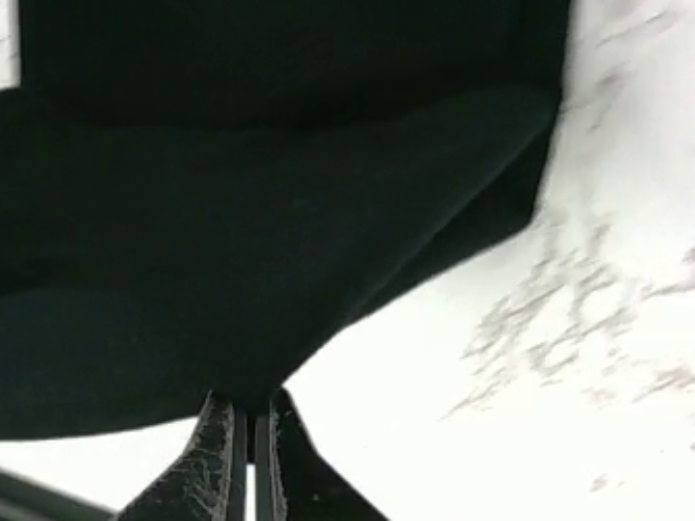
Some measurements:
For the surface at x=673, y=339 versus the surface at x=318, y=434, the deeper object is the surface at x=318, y=434.
The camera's distance to the surface at x=538, y=499 comes out to 35 centimeters.
The surface at x=98, y=146 sits 35 centimeters from the camera.
By my estimate, the surface at x=627, y=387 is 34 centimeters from the camera.
The surface at x=212, y=119 lies at roughly 36 centimeters from the camera.
From where the picture was taken, the surface at x=471, y=293 is about 35 centimeters away.
